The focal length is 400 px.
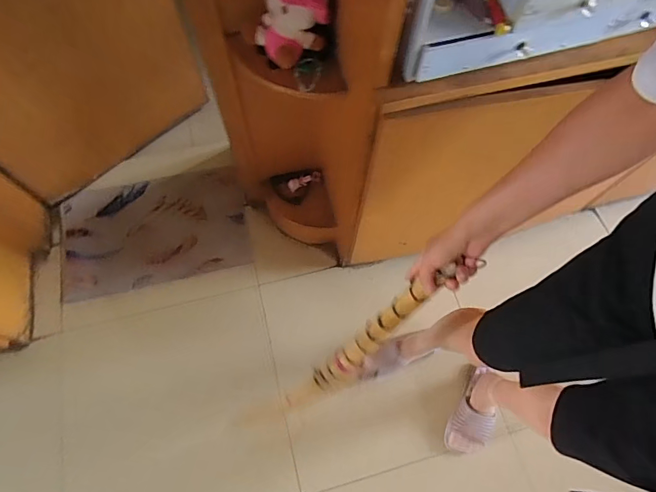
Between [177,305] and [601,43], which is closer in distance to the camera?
[601,43]

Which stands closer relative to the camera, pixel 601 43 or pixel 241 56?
pixel 601 43

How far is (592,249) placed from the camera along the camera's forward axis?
52.8 cm

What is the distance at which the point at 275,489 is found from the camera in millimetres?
1036

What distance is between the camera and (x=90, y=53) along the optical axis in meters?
1.15

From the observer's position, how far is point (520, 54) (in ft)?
1.88

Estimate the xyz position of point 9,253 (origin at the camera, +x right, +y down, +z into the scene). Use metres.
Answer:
(-0.924, 0.021, 1.156)

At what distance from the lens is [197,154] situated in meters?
1.45

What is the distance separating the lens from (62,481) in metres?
1.03

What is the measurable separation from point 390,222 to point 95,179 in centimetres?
105.1

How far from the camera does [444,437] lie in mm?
1095

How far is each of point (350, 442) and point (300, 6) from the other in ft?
3.40

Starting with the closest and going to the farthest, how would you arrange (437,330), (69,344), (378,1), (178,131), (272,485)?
(378,1), (437,330), (272,485), (69,344), (178,131)

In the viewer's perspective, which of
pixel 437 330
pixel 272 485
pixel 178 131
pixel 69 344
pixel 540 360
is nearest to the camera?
pixel 540 360

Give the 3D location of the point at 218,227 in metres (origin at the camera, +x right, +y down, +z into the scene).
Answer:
(-0.352, -0.060, 1.285)

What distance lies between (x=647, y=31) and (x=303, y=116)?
69.1cm

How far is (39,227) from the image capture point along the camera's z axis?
122.6 centimetres

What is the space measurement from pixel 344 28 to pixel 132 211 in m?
0.96

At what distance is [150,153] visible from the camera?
1.42 metres

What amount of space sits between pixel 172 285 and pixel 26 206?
0.49 metres

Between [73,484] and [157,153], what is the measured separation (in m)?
1.02

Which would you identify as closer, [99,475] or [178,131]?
[99,475]

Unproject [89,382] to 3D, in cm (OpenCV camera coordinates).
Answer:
(-67.1, 38.4, 112.1)
